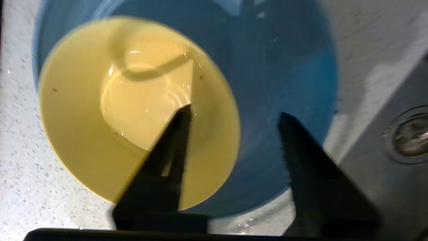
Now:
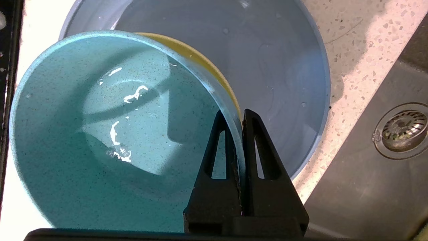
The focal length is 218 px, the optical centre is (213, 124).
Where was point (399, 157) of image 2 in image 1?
[409, 161]
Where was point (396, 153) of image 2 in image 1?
[406, 158]
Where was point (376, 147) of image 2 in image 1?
[384, 150]
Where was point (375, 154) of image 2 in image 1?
[383, 158]
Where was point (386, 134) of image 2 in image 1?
[397, 137]
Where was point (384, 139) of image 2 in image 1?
[394, 142]
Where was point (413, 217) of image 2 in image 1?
[418, 224]
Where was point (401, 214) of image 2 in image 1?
[405, 220]
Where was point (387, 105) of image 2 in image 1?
[401, 107]
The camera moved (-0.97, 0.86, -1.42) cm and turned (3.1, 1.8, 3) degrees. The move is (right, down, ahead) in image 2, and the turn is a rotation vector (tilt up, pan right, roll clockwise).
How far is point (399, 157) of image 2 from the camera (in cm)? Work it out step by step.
Match in image 1: (409, 161)
Lens distortion: small
Corrected for the turn = (409, 161) rotated by (-3.1, -1.8, -3) degrees = (401, 162)
Shift in y = 162 − 157 = 5 px, too small to triangulate
Depth by eye ≈ 42.2 cm
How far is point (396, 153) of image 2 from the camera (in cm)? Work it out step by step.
Match in image 1: (406, 158)
Lens distortion: small
Corrected for the turn = (406, 158) rotated by (-3.1, -1.8, -3) degrees = (397, 159)
Shift in y = 159 − 153 = 6 px, too small to triangulate
Depth by eye ≈ 41.9 cm
